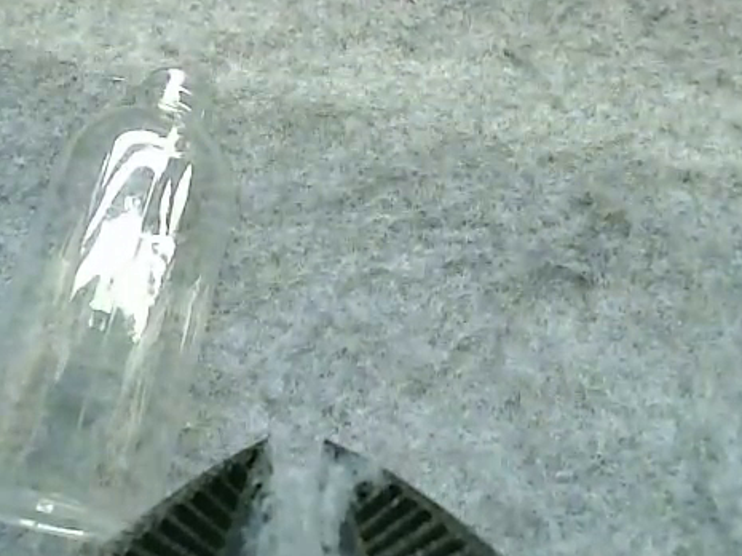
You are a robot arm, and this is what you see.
<question>How broad is the bottle @ (x=66, y=448)? [centimetres]</question>
<answer>5.0 cm</answer>
<question>Camera distance of the bottle @ (x=66, y=448)? [centimetres]</question>
<answer>16.6 cm</answer>
